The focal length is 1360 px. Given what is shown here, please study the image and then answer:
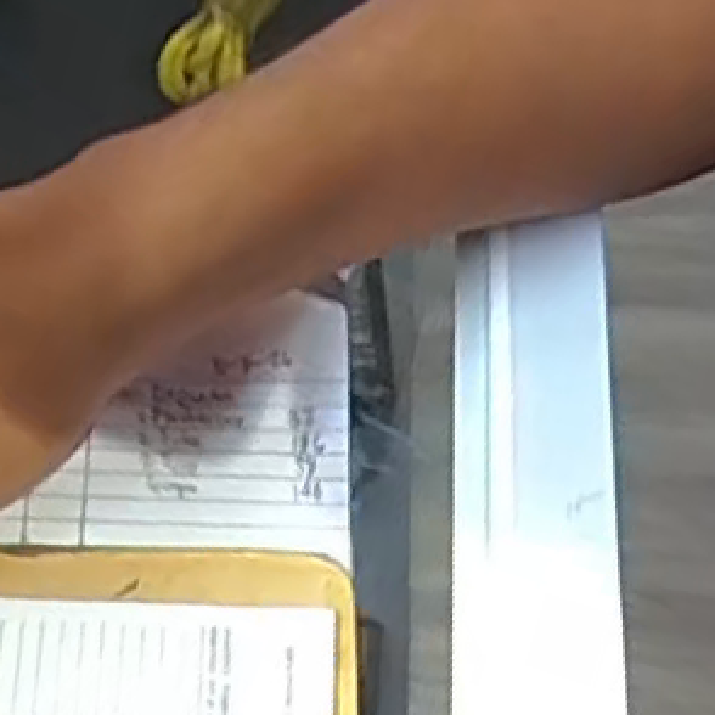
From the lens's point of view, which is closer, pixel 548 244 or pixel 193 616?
pixel 193 616

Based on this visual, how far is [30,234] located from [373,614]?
0.307 m

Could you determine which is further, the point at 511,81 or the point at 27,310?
the point at 511,81

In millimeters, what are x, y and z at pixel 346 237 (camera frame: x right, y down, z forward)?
(-3, -27, 315)

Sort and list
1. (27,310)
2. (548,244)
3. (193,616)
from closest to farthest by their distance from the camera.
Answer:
(27,310)
(193,616)
(548,244)

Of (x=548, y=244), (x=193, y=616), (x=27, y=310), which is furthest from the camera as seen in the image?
(x=548, y=244)

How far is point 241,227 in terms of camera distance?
0.293 m

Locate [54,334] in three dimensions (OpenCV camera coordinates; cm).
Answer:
(-6.1, -0.5, 27.1)

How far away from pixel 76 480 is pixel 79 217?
7.3 cm

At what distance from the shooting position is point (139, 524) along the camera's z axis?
315 millimetres

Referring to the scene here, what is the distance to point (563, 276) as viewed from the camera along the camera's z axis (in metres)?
0.355

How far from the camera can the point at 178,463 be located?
0.324 m

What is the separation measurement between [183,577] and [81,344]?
0.211 ft

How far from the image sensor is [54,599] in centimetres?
30.2

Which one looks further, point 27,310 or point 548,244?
point 548,244

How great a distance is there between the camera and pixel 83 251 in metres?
0.274

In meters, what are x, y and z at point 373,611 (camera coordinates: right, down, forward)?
(0.006, 0.102, 0.541)

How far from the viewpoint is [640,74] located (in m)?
0.321

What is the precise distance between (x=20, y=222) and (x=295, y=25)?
18.00 inches

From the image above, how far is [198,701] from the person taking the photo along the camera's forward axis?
0.295 meters

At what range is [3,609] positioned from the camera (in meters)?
0.300

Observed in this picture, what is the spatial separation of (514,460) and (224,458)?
0.233 feet
